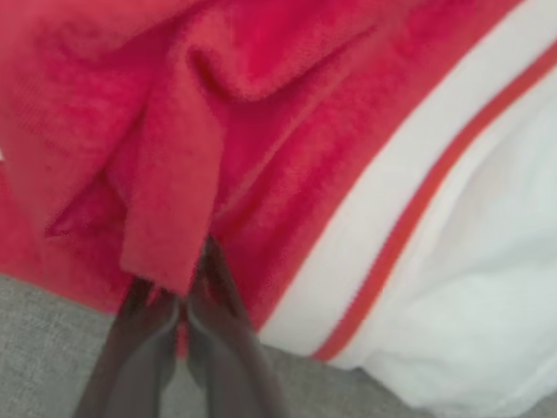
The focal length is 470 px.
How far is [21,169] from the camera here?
0.080 meters

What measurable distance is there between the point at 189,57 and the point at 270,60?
0.55 inches

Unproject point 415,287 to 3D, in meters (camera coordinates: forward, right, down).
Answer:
(0.090, 0.023, 0.014)

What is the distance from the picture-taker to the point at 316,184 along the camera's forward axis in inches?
3.46

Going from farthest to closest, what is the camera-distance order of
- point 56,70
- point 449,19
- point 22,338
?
point 22,338, point 449,19, point 56,70

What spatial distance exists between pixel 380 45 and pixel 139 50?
4.2 cm

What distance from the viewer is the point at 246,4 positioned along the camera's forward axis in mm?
80

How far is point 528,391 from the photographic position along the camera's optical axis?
0.111 meters

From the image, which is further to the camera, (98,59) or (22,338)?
(22,338)

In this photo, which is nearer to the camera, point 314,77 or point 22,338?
point 314,77

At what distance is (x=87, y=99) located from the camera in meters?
0.074

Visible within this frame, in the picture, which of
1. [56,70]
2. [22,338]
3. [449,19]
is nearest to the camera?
[56,70]

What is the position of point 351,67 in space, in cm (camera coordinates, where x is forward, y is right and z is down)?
(8.7, 1.2, -2.4)

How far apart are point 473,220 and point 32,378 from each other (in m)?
0.106

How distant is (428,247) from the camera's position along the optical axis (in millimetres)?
89

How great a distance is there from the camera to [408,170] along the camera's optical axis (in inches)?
3.47

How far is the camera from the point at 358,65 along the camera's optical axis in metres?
0.088

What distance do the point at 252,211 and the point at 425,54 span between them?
40 mm

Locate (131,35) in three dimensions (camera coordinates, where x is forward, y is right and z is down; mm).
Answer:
(70, -22, -27)

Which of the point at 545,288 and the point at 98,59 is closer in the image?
the point at 98,59

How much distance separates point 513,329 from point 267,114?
0.061 m

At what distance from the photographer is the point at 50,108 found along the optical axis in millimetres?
72

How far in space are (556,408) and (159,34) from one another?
0.420 ft
